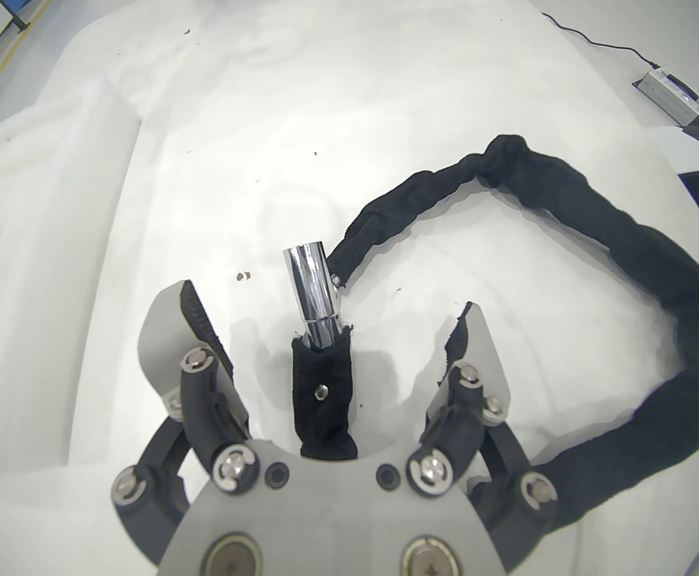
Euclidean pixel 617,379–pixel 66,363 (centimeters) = 31.7
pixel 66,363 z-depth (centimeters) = 16.1
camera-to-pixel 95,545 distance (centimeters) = 12.5
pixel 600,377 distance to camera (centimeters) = 11.7
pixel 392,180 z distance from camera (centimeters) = 17.4
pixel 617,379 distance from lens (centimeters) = 11.5
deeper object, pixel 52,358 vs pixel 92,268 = pixel 92,268
